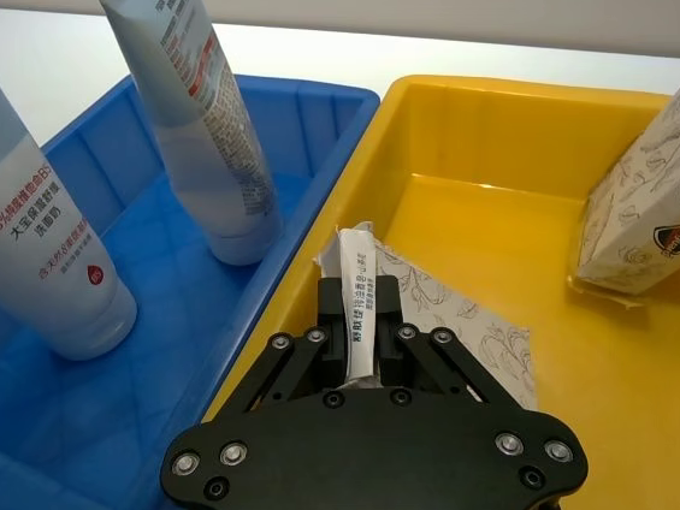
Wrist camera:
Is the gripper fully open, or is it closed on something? The gripper is closed on a pale package with printed text.
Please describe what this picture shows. A black robotic gripper holds a pale, patterned package over a yellow bin containing another patterned package, beside a blue bin holding two whitish squeeze tubes.
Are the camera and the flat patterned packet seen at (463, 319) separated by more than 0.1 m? yes
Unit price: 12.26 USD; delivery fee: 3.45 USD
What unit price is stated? 12.26 USD
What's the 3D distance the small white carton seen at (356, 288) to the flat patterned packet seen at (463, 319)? about 0.05 m
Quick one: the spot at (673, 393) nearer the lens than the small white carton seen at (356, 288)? no
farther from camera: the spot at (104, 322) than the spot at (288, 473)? yes
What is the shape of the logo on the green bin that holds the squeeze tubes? The bin holding the tubes is blue, not green.
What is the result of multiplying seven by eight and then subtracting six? Fifty
